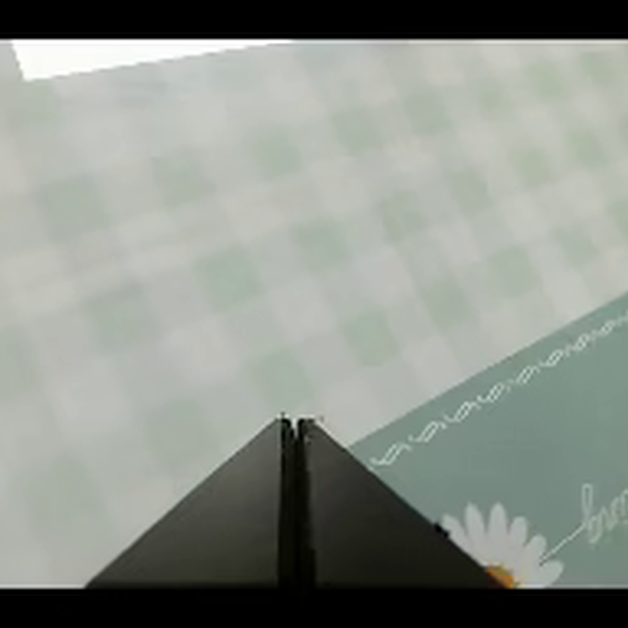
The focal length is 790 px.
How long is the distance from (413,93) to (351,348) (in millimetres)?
233

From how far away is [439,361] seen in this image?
557mm

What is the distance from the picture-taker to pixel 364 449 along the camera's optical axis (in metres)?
0.509

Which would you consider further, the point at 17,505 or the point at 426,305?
the point at 426,305

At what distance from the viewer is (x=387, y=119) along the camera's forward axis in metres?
0.613

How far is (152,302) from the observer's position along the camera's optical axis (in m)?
0.480

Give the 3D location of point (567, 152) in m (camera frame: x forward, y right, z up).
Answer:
(0.690, 0.221, 0.141)

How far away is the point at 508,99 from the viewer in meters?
0.681

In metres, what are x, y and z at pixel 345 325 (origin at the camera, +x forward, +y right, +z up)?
(0.534, 0.021, -0.008)

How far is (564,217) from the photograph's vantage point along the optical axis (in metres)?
0.659

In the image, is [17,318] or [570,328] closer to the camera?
[17,318]

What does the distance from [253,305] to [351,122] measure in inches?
6.99

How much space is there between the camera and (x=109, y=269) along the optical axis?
18.73 inches

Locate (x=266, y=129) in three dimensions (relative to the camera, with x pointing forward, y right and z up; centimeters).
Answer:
(56.0, -3.4, 13.1)

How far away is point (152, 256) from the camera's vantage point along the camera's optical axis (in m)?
0.490

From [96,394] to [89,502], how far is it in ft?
0.199

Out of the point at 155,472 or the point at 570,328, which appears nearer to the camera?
the point at 155,472

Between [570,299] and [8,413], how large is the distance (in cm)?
43.0

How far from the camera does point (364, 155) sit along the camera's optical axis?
0.591 meters

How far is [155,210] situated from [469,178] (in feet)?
0.858

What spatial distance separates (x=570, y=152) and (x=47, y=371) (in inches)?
19.03
